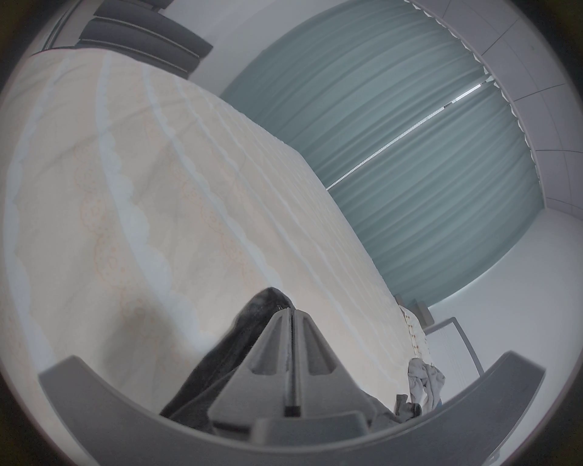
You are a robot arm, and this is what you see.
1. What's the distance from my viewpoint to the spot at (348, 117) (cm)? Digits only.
110.9
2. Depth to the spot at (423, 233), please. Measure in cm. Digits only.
115.6
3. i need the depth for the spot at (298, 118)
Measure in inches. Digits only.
49.0
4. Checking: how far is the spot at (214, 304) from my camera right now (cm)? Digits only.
8.5
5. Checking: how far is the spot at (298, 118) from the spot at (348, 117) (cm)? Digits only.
44.9
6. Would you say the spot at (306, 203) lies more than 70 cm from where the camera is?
No
